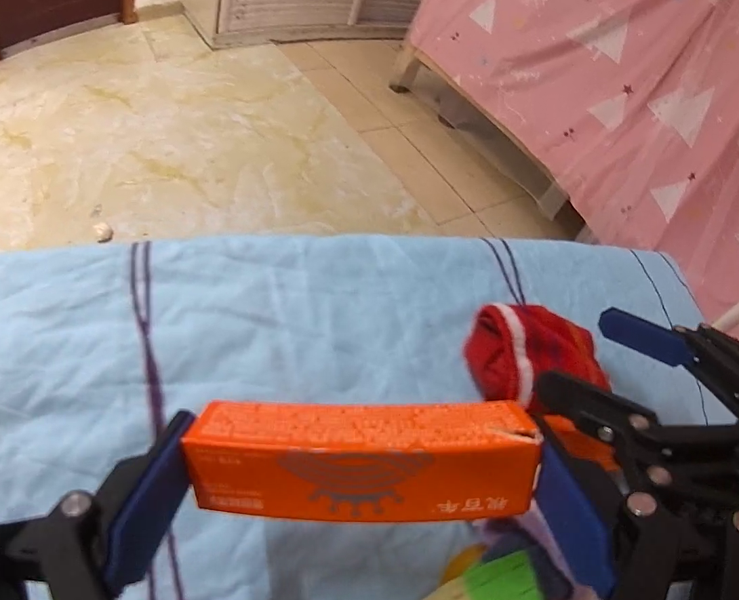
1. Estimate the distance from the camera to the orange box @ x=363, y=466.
9.7cm
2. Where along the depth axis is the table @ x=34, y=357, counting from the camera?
14.0cm
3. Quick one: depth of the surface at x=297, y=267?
20.5cm
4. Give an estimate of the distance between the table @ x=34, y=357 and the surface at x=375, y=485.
15.7cm
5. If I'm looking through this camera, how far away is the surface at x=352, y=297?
20.6cm
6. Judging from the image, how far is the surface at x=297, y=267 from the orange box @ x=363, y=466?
12.7cm
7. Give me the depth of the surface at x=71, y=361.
14.6cm
